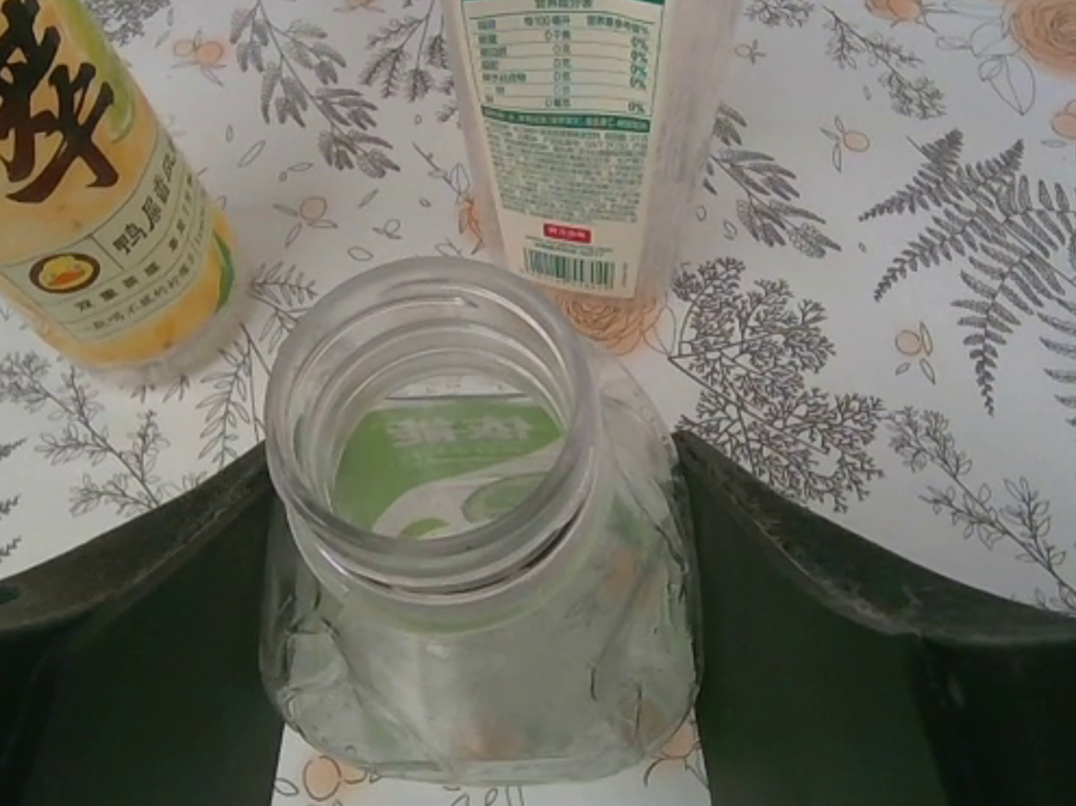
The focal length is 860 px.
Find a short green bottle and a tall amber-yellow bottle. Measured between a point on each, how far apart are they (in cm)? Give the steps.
Short green bottle: pixel (453, 668), depth ≈ 10.7 cm
Tall amber-yellow bottle: pixel (7, 103), depth ≈ 16.5 cm
Difference in the image plane ≈ 12.5 cm
Depth difference = 16.5 - 10.7 = 5.8 cm
Distance = √(difference in the image plane² + depth difference²) = √(12.5² + 5.8²) = 13.8 cm
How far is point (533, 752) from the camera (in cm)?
10.6
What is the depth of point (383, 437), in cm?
12.5
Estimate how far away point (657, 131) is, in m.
0.188
